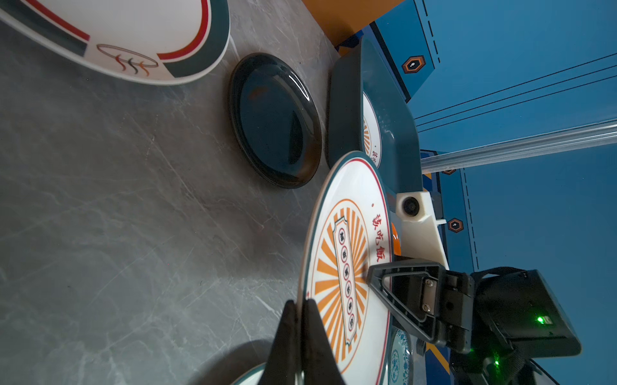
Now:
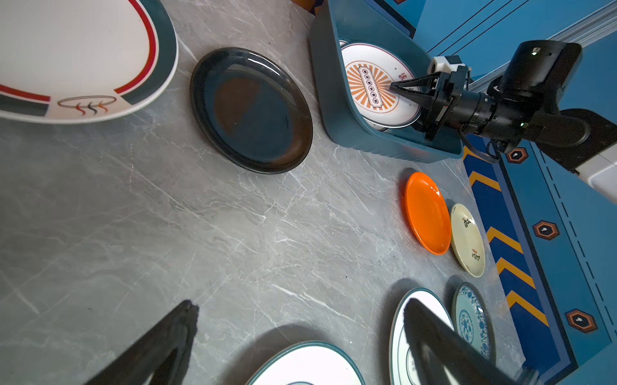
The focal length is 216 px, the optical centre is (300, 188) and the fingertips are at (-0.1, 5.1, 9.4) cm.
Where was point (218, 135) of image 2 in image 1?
[243, 133]
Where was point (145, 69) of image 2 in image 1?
[192, 44]
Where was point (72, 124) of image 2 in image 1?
[108, 74]
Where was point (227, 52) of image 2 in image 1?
[269, 59]
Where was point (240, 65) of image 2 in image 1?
[277, 75]
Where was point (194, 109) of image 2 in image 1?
[229, 101]
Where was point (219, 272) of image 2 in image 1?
[211, 273]
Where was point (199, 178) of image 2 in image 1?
[213, 171]
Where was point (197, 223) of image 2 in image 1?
[201, 217]
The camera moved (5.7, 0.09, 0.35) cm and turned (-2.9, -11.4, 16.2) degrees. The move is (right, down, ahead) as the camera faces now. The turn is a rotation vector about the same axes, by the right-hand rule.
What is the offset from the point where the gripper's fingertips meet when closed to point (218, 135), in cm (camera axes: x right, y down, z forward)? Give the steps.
Match in image 1: (243, 133)
Lens distortion: small
Corrected for the turn = (243, 133) rotated by (2.9, 11.4, -16.2) degrees = (272, 135)
Parallax in x = 272 − 218 = 54 px
Pixels from centre = 272 − 300 = -28 px
Depth = (focal length × move right − pixels from centre × move ahead) ÷ parallax = (216 × 5.7 − (-28) × 0.35) ÷ 54 = (1231.2 − (-9.8)) ÷ 54 = 1241 ÷ 54 = 23.0 cm
Right of the camera ≈ -8.8 cm
Down from the camera ≈ -5.3 cm
Offset = (right, down, depth) − fingertips = (-8.8, -5.3, 23.0) − (-0.1, 5.1, 9.4) = (-8.7, -10.4, 13.6) cm
Between the fingers? no
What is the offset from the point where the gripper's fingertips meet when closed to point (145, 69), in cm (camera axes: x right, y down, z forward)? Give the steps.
Match in image 1: (192, 44)
Lens distortion: small
Corrected for the turn = (192, 44) rotated by (2.9, 11.4, -16.2) degrees = (205, 70)
Parallax in x = 205 − 145 = 60 px
Pixels from centre = 205 − 300 = -95 px
Depth = (focal length × move right − pixels from centre × move ahead) ÷ parallax = (216 × 5.7 − (-95) × 0.35) ÷ 60 = (1231.2 − (-33.25)) ÷ 60 = 1264.45 ÷ 60 = 21.1 cm
Right of the camera ≈ -15.2 cm
Down from the camera ≈ -11.0 cm
Offset = (right, down, depth) − fingertips = (-15.2, -11.0, 21.1) − (-0.1, 5.1, 9.4) = (-15.1, -16.1, 11.7) cm
Between the fingers? no
